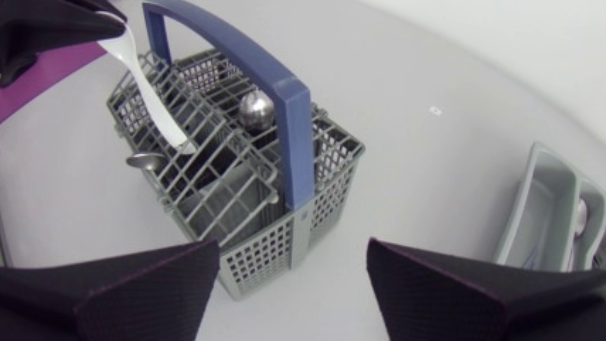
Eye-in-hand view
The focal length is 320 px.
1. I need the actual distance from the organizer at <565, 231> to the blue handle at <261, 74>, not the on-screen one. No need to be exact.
~382 millimetres
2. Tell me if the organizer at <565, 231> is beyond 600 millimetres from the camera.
no
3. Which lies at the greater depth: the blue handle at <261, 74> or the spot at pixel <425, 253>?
The blue handle at <261, 74> sits farther back.
